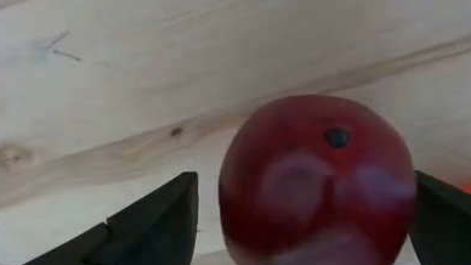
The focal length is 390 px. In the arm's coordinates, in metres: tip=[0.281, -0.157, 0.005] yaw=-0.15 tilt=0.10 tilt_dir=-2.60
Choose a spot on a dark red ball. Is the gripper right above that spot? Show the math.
Dark red ball: at (316, 196)
Where the gripper would land: (298, 184)
Gap right in the image ~ 0.002 m
Gap up in the image ~ 0.018 m (measured parallel to the ground, though from here the point appears below the landing spot)
Image right, in the arm's axes = (cos(yaw), sin(yaw)) = (cos(-0.15), sin(-0.15)) = (0.989, -0.149)
Image up, in the arm's axes = (-sin(yaw), cos(yaw)) = (0.149, 0.989)
Move = gap right * image right + gap up * image up = 0.002 * (0.989, -0.149) + 0.018 * (0.149, 0.989) = (0.005, 0.018) m
Target = tip + move = (0.281, -0.157) + (0.005, 0.018) = (0.286, -0.139) m
Length of the move = sqrt(0.005**2 + 0.018**2) = 0.019 m
Lined up (within 0.02 m)? 0.019 < 0.02, so yes
